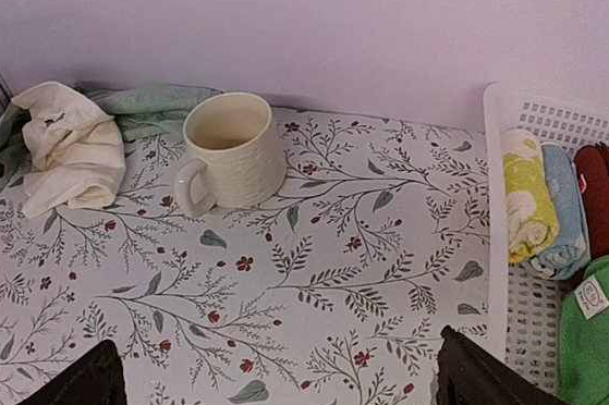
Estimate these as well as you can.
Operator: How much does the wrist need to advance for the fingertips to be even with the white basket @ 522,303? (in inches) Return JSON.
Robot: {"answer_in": 5.3}
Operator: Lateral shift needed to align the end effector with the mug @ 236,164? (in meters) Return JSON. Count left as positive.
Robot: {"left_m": 0.037}
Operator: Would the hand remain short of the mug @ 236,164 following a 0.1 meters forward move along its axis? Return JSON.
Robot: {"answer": true}
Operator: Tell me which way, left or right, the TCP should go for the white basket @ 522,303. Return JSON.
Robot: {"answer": "right"}
